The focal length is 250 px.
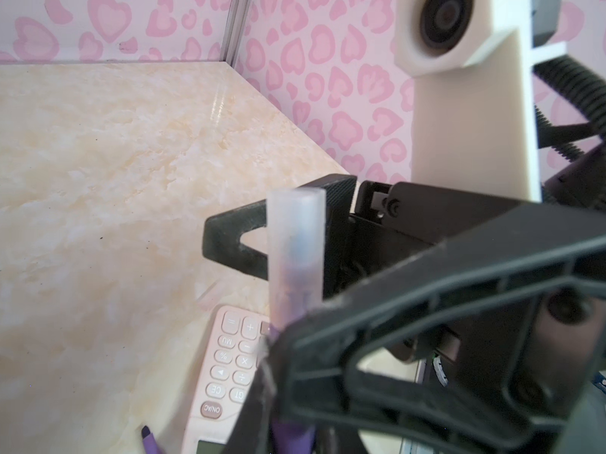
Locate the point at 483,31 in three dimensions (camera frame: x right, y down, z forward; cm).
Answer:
(5.5, -5.6, 8.0)

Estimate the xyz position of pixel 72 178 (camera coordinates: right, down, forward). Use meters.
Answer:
(-0.280, -0.055, 0.296)

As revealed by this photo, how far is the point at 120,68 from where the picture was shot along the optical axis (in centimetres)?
45.5

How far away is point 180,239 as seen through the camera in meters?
0.317

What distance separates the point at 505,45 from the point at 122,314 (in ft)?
1.046

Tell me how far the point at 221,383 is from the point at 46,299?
175 millimetres

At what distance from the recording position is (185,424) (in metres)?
0.220

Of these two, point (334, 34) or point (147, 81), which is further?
point (334, 34)

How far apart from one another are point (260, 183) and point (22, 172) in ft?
0.973

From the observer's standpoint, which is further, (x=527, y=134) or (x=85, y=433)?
(x=85, y=433)

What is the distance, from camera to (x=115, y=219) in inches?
11.53

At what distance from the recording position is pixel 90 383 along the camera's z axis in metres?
0.205

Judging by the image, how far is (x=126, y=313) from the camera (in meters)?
0.245

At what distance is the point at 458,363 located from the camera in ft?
0.253

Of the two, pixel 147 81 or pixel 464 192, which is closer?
pixel 464 192

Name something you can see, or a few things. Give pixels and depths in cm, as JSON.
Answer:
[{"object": "held purple pen", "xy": [291, 434], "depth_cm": 6.0}]

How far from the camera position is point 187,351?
0.251m

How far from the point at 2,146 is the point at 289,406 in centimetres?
43.3
